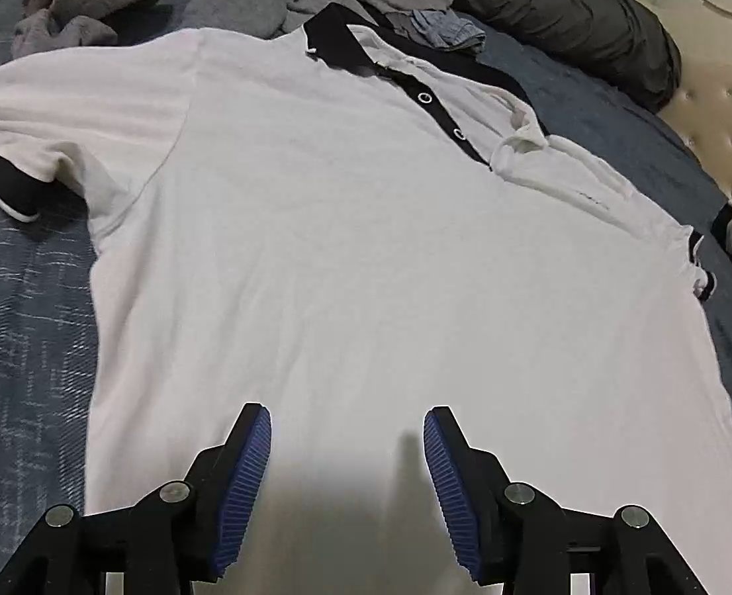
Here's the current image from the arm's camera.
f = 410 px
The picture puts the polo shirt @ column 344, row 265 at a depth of 17.9 centimetres.
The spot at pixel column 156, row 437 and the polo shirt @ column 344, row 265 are 10.5 centimetres apart.
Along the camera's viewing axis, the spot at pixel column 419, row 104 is 29.2 centimetres out.
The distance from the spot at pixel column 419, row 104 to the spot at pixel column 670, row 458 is 30.8 centimetres.
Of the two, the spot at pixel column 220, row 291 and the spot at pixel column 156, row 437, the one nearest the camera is the spot at pixel column 156, row 437.
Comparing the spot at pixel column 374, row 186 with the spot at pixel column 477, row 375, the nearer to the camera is the spot at pixel column 477, row 375.
